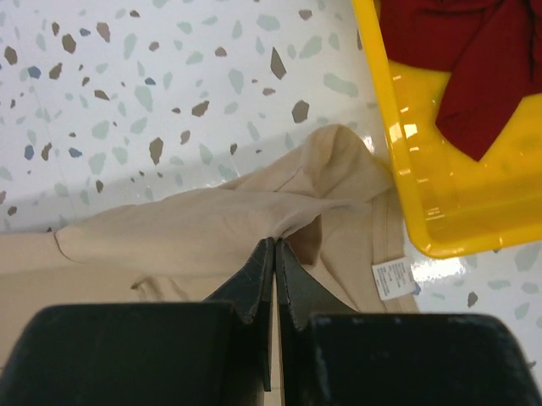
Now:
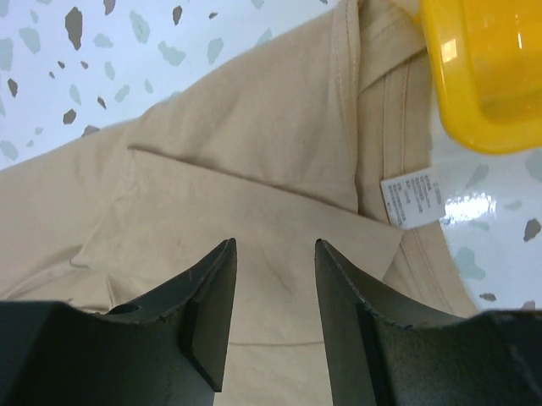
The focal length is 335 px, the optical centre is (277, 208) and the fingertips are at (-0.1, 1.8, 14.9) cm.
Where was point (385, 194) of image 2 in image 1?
[375, 274]
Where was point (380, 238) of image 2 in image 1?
[372, 304]
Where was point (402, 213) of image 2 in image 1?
[387, 287]
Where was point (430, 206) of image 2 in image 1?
[405, 283]
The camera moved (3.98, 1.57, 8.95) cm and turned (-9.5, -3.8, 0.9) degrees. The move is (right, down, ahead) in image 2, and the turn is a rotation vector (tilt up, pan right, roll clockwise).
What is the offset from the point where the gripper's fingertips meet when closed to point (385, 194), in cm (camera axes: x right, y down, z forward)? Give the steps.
In image 1: (375, 274)
Lens distortion: small
With the camera's turn undone = (375, 274) rotated by (9.5, 3.8, -0.9) degrees = (398, 217)
Shift in y = 217 - 194 = 23 px
Pixels from centre = 217 - 208 = 9 px
Depth = (focal length * move down - pixels from centre * move ahead) / shift = (335 * 1.57 - 9 * 8.95) / 23 = (525.95 - 80.55) / 23 = 445.4 / 23 = 19.4 cm
Right of the camera = (x - centre x) * depth / focal length = (385 - 277) * 19.4 / 335 = 6.3 cm
Down from the camera = (y - centre y) * depth / focal length = (194 - 208) * 19.4 / 335 = -0.8 cm
From the fingertips = (right, down, depth) - fingertips = (6.3, -0.8, 19.4) - (-0.1, 1.8, 14.9) = (6.4, -2.6, 4.5) cm
If I closed now, would that point be between the fingertips? no
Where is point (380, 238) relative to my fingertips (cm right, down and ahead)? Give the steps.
In image 1: (372, 304)
Lens distortion: small
With the camera's turn undone = (372, 304) rotated by (9.5, 3.8, -0.9) degrees = (394, 246)
Shift in x = 394 - 380 = 14 px
Pixels from centre = 394 - 277 = 117 px
Depth = (focal length * move right - pixels from centre * move ahead) / shift = (335 * 3.98 - 117 * 8.95) / 14 = (1333.3 - 1047.15) / 14 = 286.15 / 14 = 20.4 cm
Right of the camera = (x - centre x) * depth / focal length = (380 - 277) * 20.4 / 335 = 6.3 cm
Down from the camera = (y - centre y) * depth / focal length = (238 - 208) * 20.4 / 335 = 1.8 cm
From the fingertips = (right, down, depth) - fingertips = (6.3, 1.8, 20.4) - (-0.1, 1.8, 14.9) = (6.4, 0.0, 5.5) cm
If I closed now, would that point be between the fingertips? no
